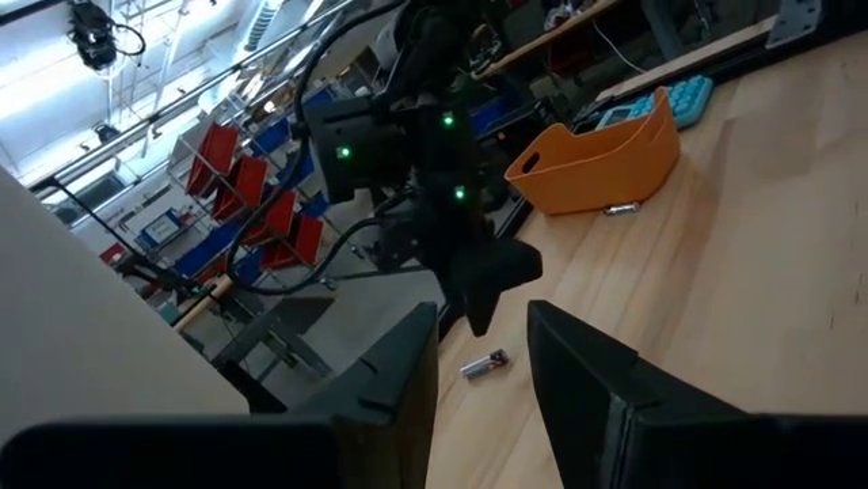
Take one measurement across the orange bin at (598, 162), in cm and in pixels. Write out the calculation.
Physical size ≈ 20.2 cm
Edge pixels: (518, 191), (678, 135)
Apparent size = √((678 - 518)² + (191 - 135)²) = 170 px
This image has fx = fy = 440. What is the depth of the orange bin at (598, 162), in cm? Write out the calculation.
Distance = focal length × physical size / apparent size = 440 × 20.2 / 170 = 52.3 cm
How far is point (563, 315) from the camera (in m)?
0.10
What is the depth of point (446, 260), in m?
0.36
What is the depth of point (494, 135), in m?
2.64
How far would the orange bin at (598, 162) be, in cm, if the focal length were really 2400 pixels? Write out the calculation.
Distance = focal length × physical size / apparent size = 2400 × 20.2 / 170 = 285.2 cm
